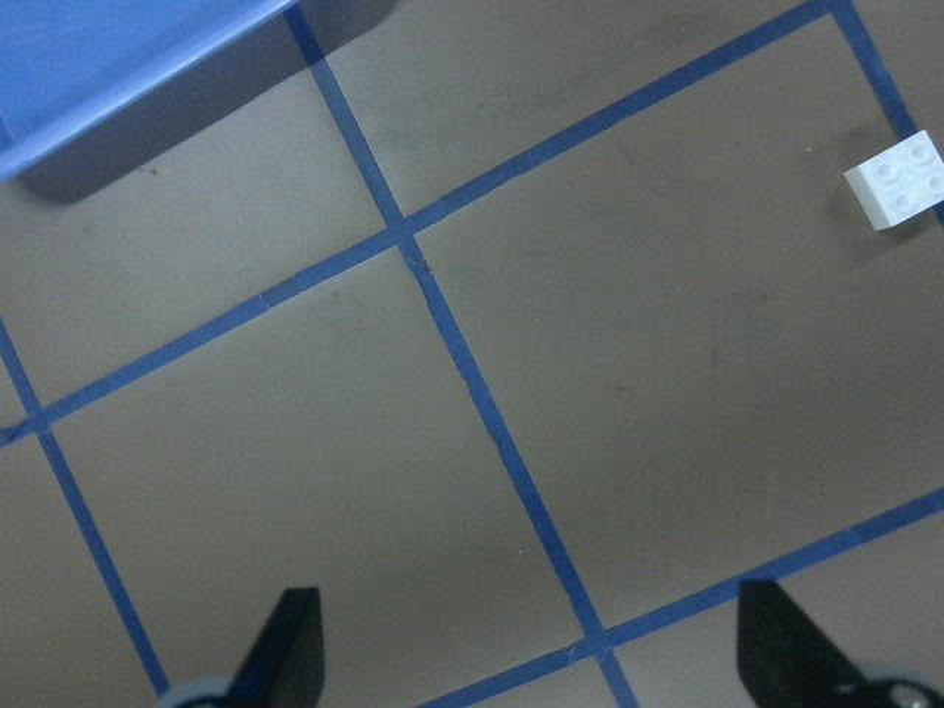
Lining my fingers up with the block takes a sideways move of 179 millimeters right.
The remaining forward travel before the fingers are even with the block is 157 millimeters.
The up/down offset of the block from the tool axis, in the gripper's frame, is 121 millimeters up.
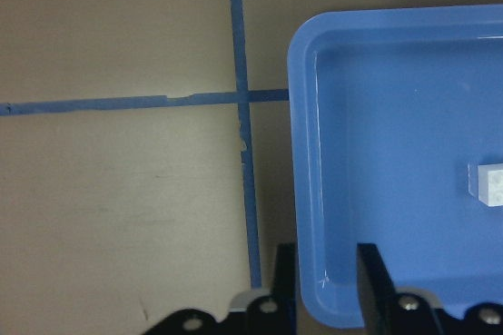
Lining my fingers up with the block seen at (501, 181) takes a sideways move of 180 millimeters right.
The remaining forward travel before the fingers are even with the tray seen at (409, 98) is 243 millimeters.
The up/down offset of the tray from the tool axis, in the gripper's frame, is 51 millimeters up.
